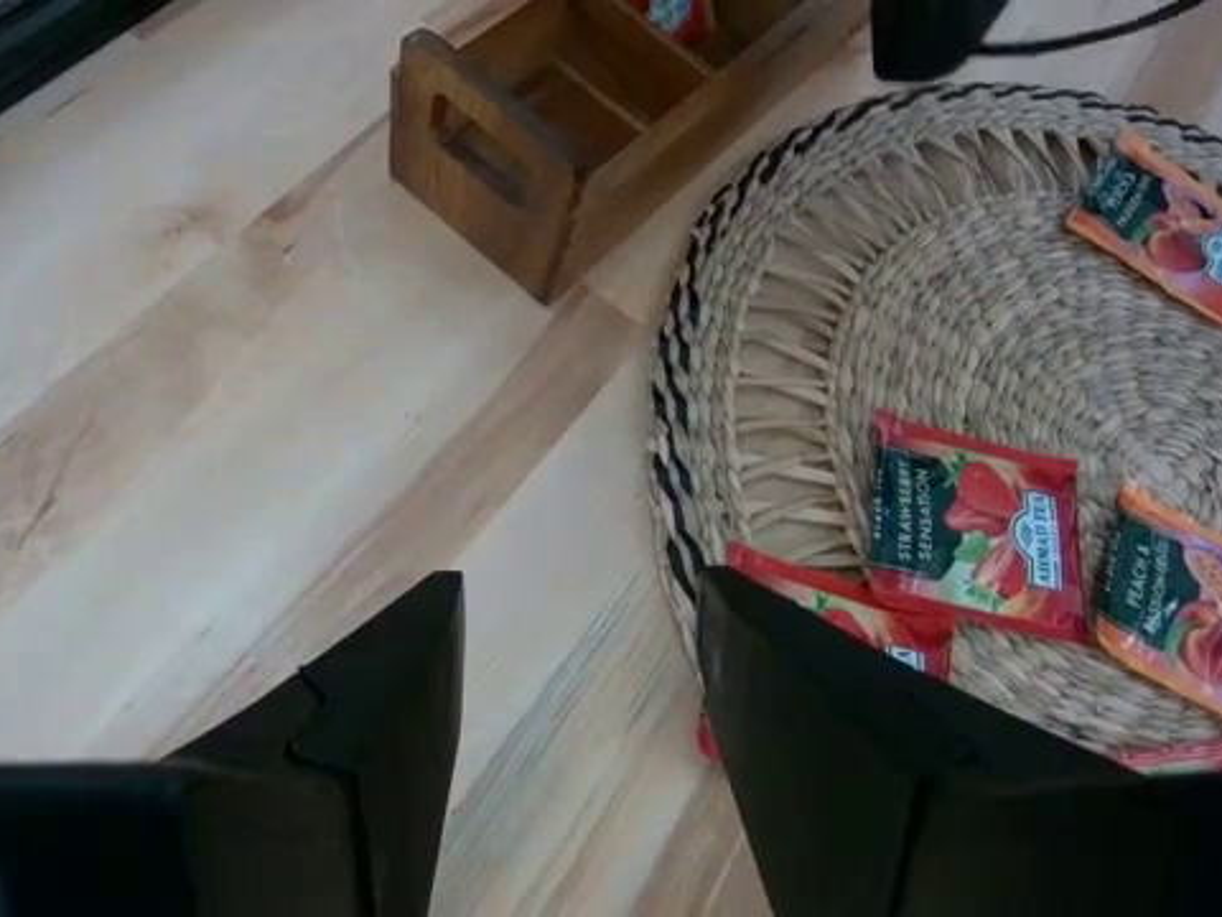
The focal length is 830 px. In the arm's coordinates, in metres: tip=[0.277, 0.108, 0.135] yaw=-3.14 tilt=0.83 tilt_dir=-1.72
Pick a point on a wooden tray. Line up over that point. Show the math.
Wooden tray: at (487, 159)
Going straight down, the gripper lands at: (468, 757)
Error right in the image ≈ -0.006 m (as if seen from straight overhead; perspective puts the point's pixel right of the landing spot)
Error up in the image ≈ 0.170 m
Image right, in the arm's axes = (cos(yaw), sin(yaw)) = (cos(-3.14), sin(-3.14)) = (-1.000, -0.002)
Image up, in the arm's axes = (-sin(yaw), cos(yaw)) = (0.002, -1.000)
Move = error right × image right + error up × image up = -0.006 × (-1.000, -0.002) + 0.170 × (0.002, -1.000) = (0.006, -0.170) m
Goal = tip + move = (0.277, 0.108) + (0.006, -0.170) = (0.283, -0.062) m
Distance to move = √(0.006² + (-0.170)²) = 0.170 m
Lined up already (within 0.02 m)? 0.170 ≥ 0.02, so no
